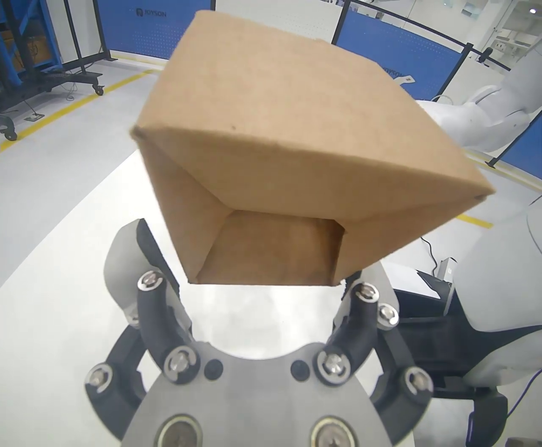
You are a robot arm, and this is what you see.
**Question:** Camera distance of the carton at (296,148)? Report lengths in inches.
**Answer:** 1.5 in

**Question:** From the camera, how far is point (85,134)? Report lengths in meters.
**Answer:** 1.476 m

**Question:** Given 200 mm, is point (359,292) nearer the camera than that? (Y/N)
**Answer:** Y

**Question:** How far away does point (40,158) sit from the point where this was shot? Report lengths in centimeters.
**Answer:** 123.9 cm

